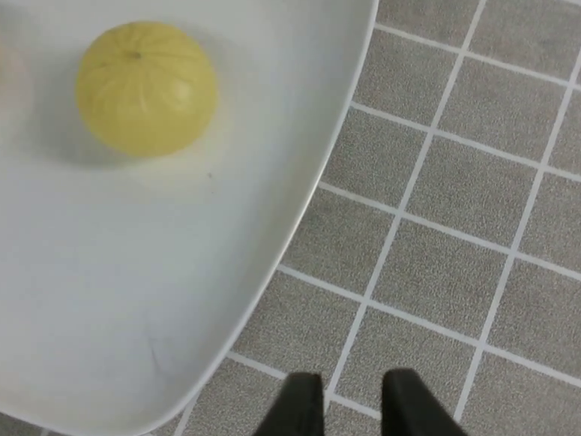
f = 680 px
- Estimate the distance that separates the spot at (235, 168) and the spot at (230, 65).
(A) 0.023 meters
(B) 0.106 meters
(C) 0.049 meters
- C
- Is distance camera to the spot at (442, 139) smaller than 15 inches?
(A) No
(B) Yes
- B
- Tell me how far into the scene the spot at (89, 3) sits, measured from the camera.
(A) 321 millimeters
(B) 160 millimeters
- A
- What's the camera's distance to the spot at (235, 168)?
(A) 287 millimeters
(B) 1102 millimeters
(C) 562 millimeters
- A
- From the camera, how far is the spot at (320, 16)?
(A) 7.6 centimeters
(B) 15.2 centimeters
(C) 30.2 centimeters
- C
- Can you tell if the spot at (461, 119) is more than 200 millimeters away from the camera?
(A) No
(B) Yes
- B
